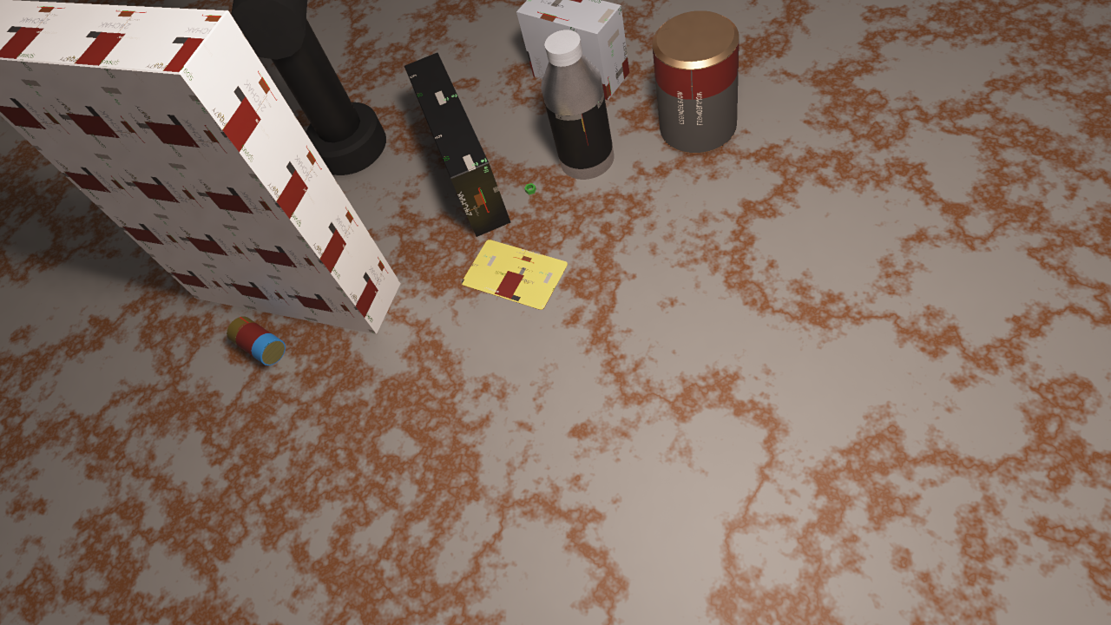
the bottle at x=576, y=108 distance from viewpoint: 659 mm
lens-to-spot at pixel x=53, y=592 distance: 608 mm
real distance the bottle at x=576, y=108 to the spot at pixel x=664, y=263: 156 mm
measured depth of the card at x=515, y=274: 690 mm
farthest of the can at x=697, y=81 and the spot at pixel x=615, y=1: the spot at pixel x=615, y=1
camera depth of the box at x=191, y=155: 510 mm
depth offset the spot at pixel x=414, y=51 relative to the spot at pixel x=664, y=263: 222 mm
